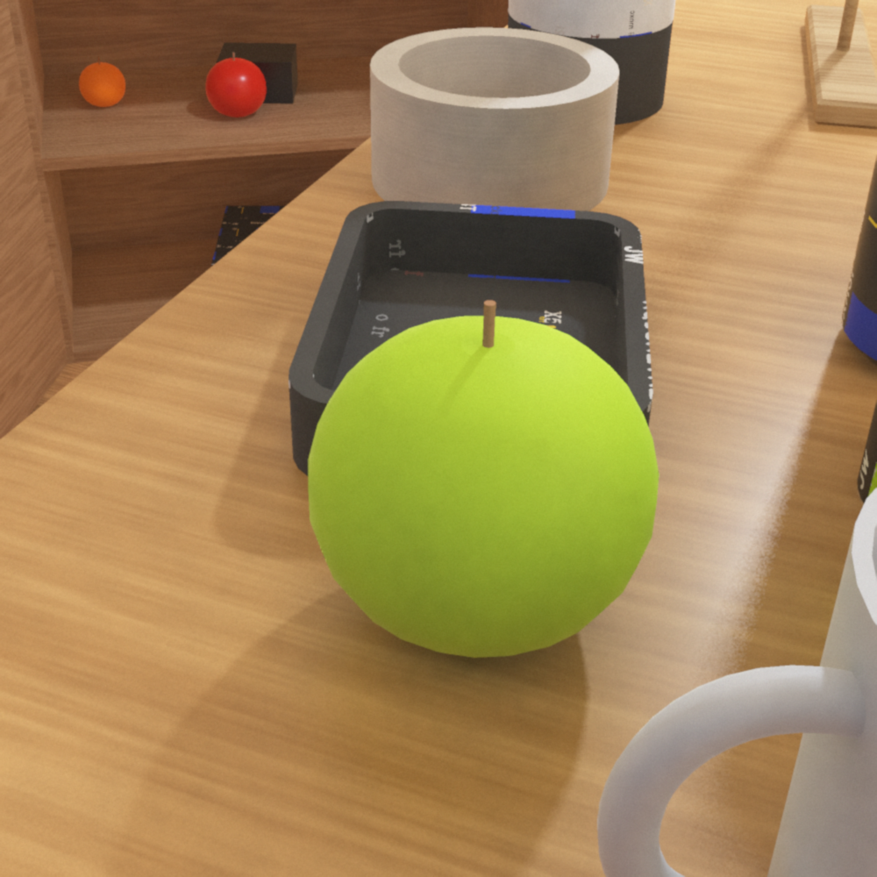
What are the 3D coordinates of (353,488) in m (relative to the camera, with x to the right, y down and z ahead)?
(-0.018, 0.010, 0.270)

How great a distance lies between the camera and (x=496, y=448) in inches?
10.27

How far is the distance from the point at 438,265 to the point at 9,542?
188 mm

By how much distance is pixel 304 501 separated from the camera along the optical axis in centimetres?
35.4

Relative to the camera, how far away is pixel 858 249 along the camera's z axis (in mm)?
414

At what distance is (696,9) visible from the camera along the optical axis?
0.750m

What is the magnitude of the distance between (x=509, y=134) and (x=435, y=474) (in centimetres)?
24.9

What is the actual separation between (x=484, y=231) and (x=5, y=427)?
1250 millimetres

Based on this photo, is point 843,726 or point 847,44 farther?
point 847,44

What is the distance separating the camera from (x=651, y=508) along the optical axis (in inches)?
11.16

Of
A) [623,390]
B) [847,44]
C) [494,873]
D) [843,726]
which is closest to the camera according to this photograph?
[843,726]

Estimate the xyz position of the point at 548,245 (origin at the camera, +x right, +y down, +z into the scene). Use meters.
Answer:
(0.038, -0.067, 0.452)

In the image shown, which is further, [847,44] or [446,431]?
[847,44]

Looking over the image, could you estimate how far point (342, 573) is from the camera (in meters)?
0.283

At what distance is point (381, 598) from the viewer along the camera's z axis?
0.275 meters

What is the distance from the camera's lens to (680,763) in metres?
0.192

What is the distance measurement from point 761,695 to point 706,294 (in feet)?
0.941

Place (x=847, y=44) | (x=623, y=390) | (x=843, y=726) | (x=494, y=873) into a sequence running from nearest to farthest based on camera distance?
(x=843, y=726), (x=494, y=873), (x=623, y=390), (x=847, y=44)

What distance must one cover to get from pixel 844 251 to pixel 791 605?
0.693 ft

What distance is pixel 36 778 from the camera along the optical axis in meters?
0.273

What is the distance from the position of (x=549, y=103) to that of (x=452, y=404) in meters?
0.245

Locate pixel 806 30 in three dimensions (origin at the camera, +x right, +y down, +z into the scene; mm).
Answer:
(200, -222, 705)
